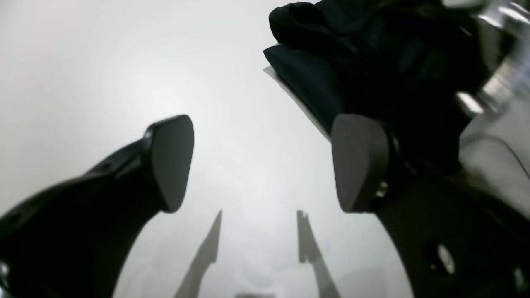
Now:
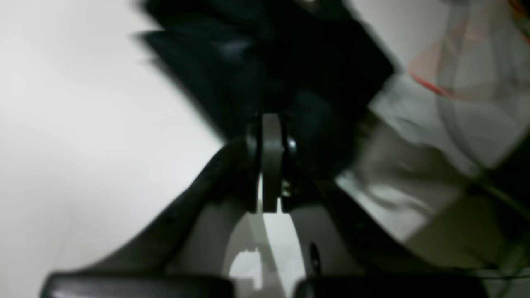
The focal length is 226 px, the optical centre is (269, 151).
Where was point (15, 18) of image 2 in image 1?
[194, 35]
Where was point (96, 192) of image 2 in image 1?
[244, 163]
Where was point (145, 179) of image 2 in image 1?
[277, 159]
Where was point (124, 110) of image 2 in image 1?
[264, 105]
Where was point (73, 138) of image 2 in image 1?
[230, 122]
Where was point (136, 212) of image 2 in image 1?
[270, 182]
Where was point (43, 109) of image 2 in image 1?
[211, 100]
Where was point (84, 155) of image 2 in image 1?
[237, 135]
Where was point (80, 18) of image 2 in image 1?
[235, 35]
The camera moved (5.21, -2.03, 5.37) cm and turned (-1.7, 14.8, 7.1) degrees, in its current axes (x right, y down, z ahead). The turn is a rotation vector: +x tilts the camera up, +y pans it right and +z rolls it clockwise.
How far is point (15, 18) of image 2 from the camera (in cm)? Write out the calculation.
Match in image 1: (194, 35)
Lens distortion: too large to triangulate
Estimated depth ≈ 21.8 cm
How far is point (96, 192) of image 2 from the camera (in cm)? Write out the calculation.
Match in image 1: (244, 163)
Lens distortion: small
Corrected for the turn = (244, 163) rotated by (1.7, -14.8, -7.1) degrees = (183, 164)
Parallax in x = 183 − 96 = 87 px
Pixels from centre = 183 − 269 = -86 px
Depth = (focal length × move right − pixels from centre × move ahead) / parallax = (226 × 5.21 − (-86) × 5.37) / 87 = (1177.46 − (-461.82)) / 87 = 1639.28 / 87 = 18.8 cm
